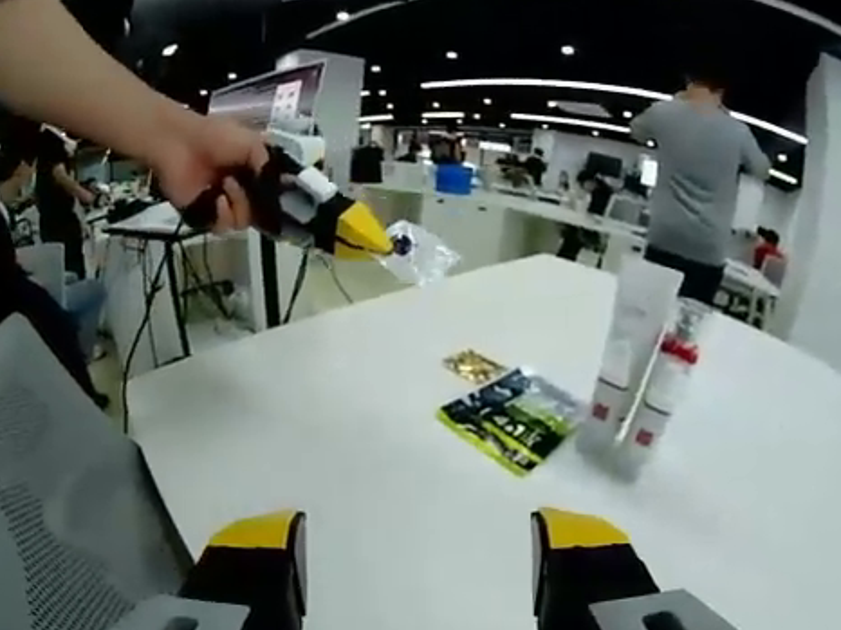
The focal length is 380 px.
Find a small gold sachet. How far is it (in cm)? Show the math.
Pixel: (473, 365)
Edge pixels: (450, 355), (496, 378)
Apparent span = √((496 - 450)² + (378 - 355)²) = 51 px
Physical span ≈ 6.9 cm
Depth = focal length × physical span / apparent span = 380 × 6.9 / 51 = 51.4 cm
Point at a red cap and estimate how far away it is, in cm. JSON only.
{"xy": [679, 351], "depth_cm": 26.8}
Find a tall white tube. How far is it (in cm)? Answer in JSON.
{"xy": [632, 347], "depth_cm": 29.9}
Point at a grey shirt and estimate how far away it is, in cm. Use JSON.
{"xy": [701, 148], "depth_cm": 96.1}
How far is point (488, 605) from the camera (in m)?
0.21
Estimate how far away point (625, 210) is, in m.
3.13
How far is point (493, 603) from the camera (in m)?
0.21
